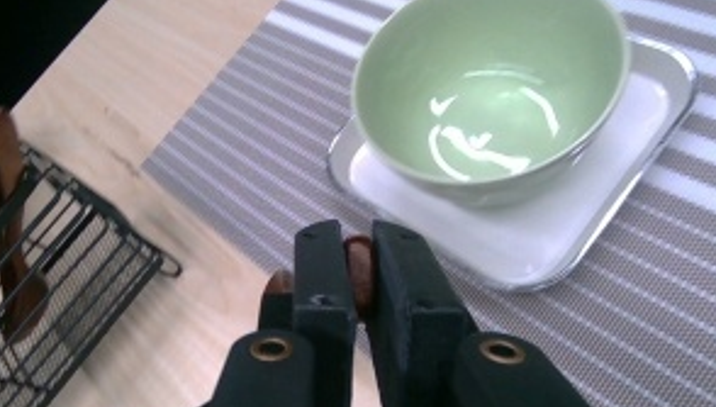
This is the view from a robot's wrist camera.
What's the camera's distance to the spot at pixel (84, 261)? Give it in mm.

Roughly 369 mm.

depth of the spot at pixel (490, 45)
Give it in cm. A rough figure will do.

Close to 30 cm.

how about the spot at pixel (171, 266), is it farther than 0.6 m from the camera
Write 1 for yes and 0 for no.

0

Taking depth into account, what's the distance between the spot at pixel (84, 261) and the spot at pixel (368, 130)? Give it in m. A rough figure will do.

roughly 0.25 m

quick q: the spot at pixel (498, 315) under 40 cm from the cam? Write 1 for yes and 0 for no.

1

